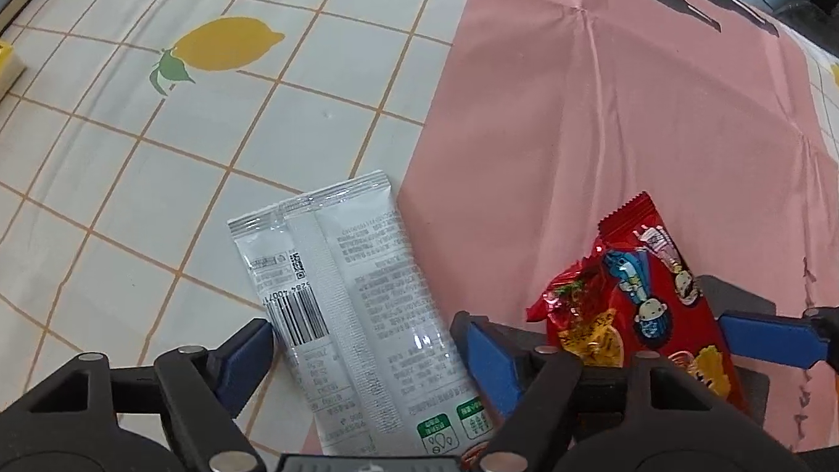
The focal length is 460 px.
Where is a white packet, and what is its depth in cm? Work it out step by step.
Position in the image: (373, 358)
Endpoints: (288, 361), (432, 301)
Span in pixels = √((432 - 288)² + (361 - 301)²) = 156 px
True span ≈ 5.3 cm
Distance from the camera = focal length · true span / span in pixels = 460 · 5.3 / 156 = 15.6 cm
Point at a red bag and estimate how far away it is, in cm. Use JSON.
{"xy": [633, 297], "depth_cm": 13.8}
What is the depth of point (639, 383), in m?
0.076
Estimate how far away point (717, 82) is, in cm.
21.3
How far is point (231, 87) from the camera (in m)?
0.196
